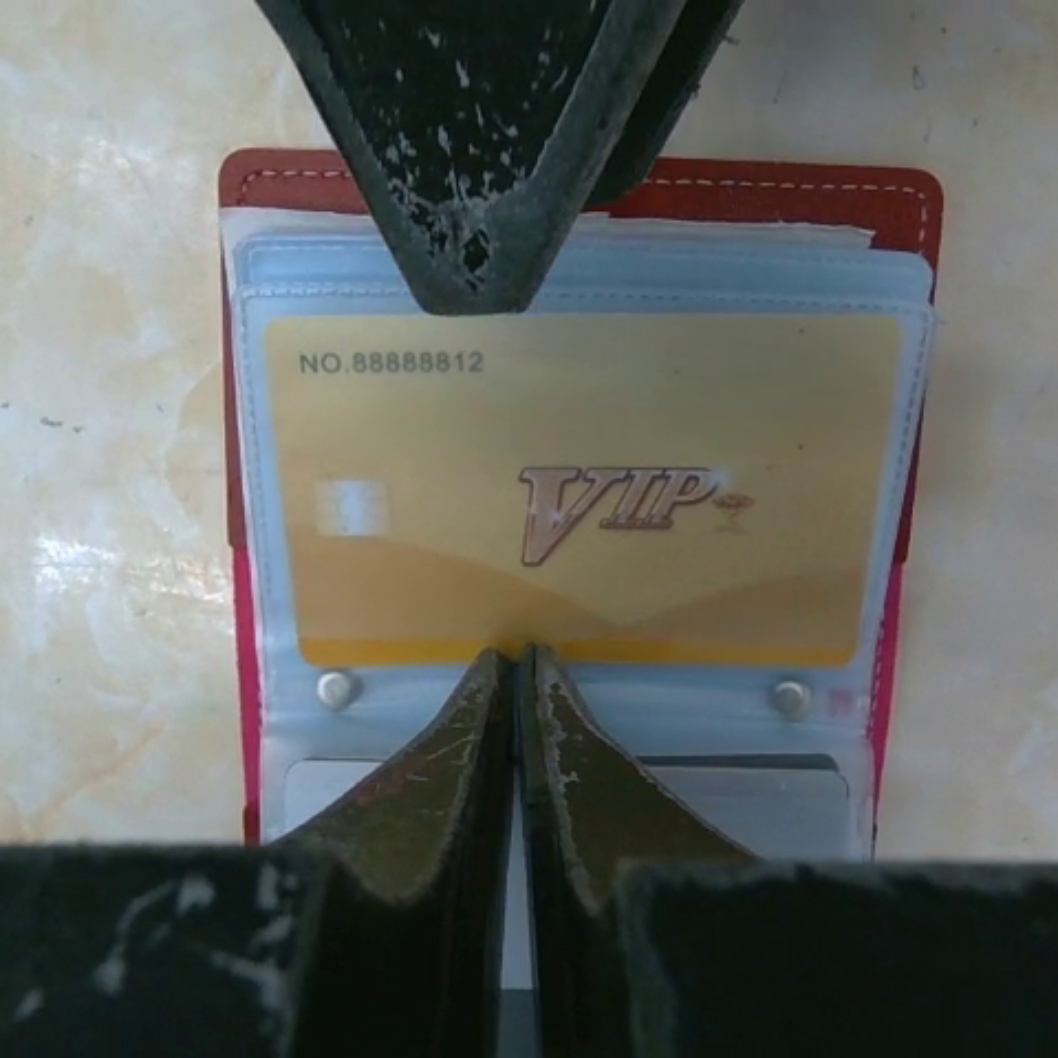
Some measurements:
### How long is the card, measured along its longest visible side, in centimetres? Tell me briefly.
I make the card about 8.5 cm.

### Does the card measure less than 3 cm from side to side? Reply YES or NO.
NO

